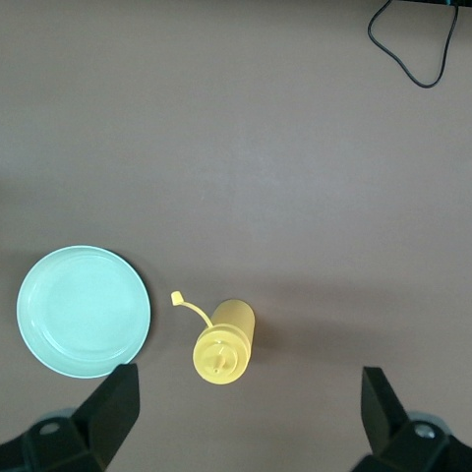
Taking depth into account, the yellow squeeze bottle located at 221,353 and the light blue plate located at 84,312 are 29 cm apart.
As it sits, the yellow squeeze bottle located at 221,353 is 18 cm tall.
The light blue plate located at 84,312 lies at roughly 58 cm from the camera.
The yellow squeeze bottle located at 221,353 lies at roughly 41 cm from the camera.
